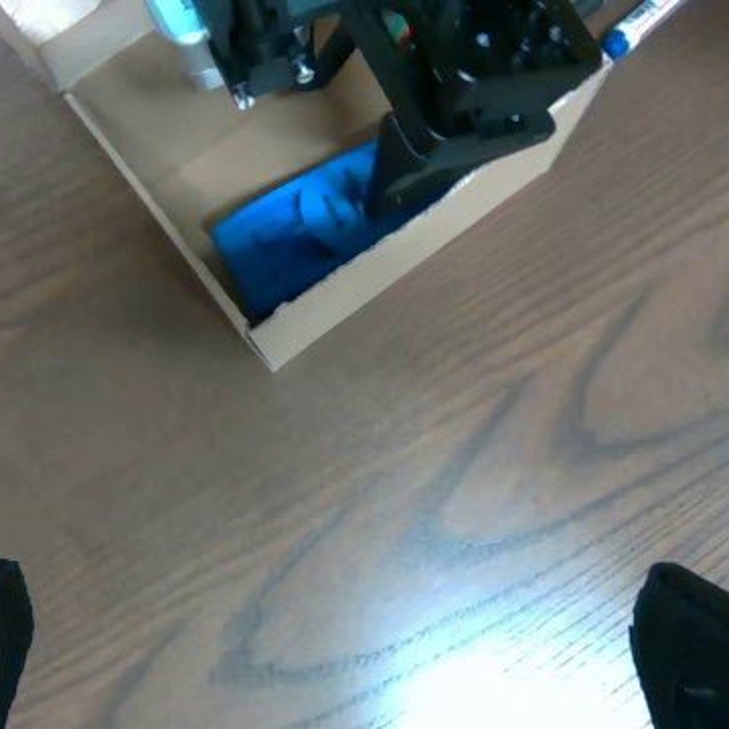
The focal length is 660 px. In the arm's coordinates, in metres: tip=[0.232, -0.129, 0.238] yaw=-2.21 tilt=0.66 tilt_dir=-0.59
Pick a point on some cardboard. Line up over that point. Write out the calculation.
Cardboard: pixel (201, 152)
Spot straight below the gripper: (339, 528)
Gap right in the image ≈ -0.080 m
Gap up in the image ≈ 0.210 m
Image right, in the arm's axes = (cos(yaw), sin(yaw)) = (cos(-2.21), sin(-2.21)) = (-0.597, -0.803)
Image up, in the arm's axes = (-sin(yaw), cos(yaw)) = (0.803, -0.597)
Move = gap right × image right + gap up × image up = -0.080 × (-0.597, -0.803) + 0.210 × (0.803, -0.597) = (0.216, -0.061) m
New position = tip + move = (0.232, -0.129) + (0.216, -0.061) = (0.448, -0.190) m
Length of the move = √(0.216² + (-0.061)²) = 0.224 m
Lined up before the move (within 0.02 m)? 0.224 ≥ 0.02, so no
